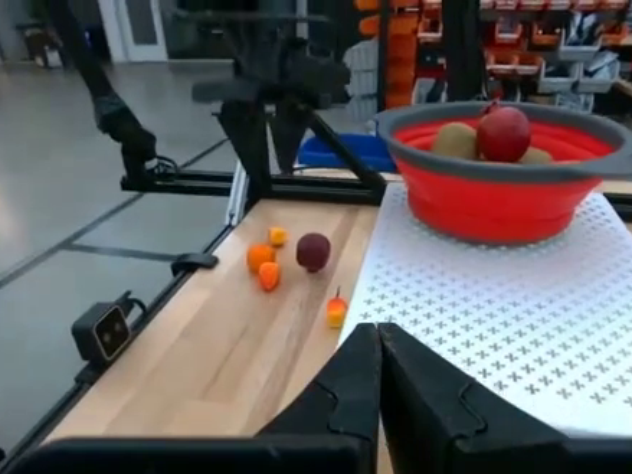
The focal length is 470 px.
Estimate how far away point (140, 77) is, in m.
6.212
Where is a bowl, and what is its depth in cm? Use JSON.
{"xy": [491, 202], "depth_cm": 33.2}
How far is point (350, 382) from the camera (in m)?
0.073
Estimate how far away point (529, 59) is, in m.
2.324
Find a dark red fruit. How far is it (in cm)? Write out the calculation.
Position in the image: (313, 252)
Edge pixels: (313, 234), (313, 271)
Apparent size = 271 - 234 = 37 px
True size ≈ 4.8 cm
Distance = focal length · true size / apparent size = 470 · 4.8 / 37 = 61.0 cm
